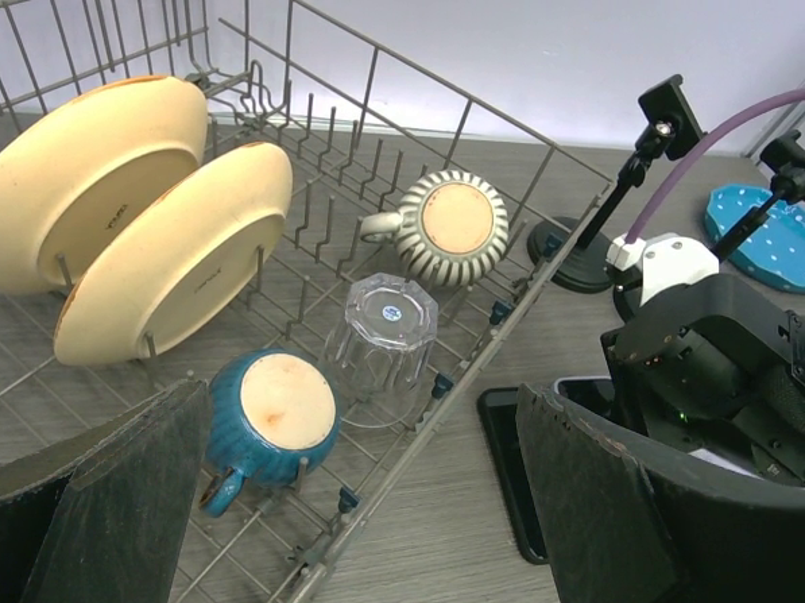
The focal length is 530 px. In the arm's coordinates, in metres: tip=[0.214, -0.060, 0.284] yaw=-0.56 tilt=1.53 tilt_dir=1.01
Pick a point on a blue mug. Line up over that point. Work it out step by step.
Blue mug: at (275, 418)
Going straight down, the gripper lands at: (296, 584)
Gap right in the image ≈ -0.024 m
Gap up in the image ≈ 0.066 m
Image right, in the arm's axes = (cos(yaw), sin(yaw)) = (cos(-0.56), sin(-0.56)) = (0.847, -0.531)
Image up, in the arm's axes = (-sin(yaw), cos(yaw)) = (0.531, 0.847)
Move = gap right × image right + gap up × image up = -0.024 × (0.847, -0.531) + 0.066 × (0.531, 0.847) = (0.015, 0.069) m
New position = tip + move = (0.214, -0.060) + (0.015, 0.069) = (0.229, 0.009) m
Distance to move = √(0.015² + 0.069²) = 0.071 m
Lined up before the move (within 0.02 m)? 0.071 ≥ 0.02, so no
